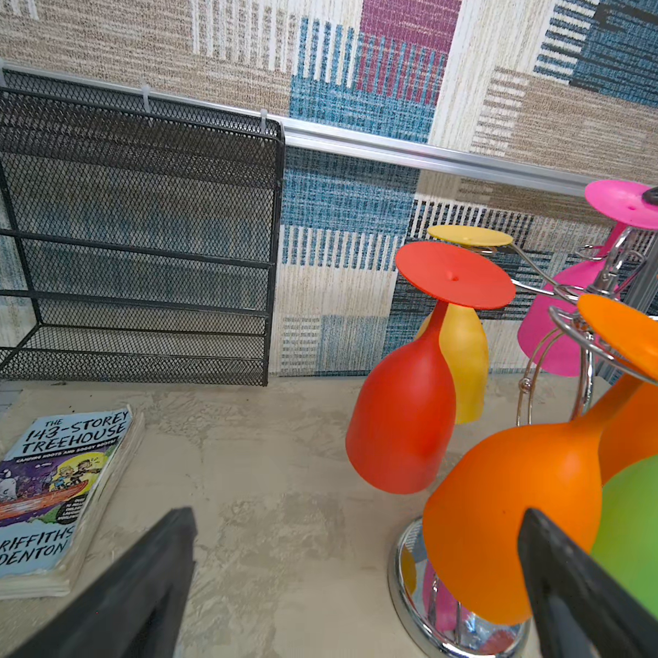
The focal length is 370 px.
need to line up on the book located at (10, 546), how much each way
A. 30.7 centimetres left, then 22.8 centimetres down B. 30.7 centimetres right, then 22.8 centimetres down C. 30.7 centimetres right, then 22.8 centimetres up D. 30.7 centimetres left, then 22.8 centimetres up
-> A
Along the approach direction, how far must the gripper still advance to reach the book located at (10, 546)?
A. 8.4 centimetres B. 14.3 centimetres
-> B
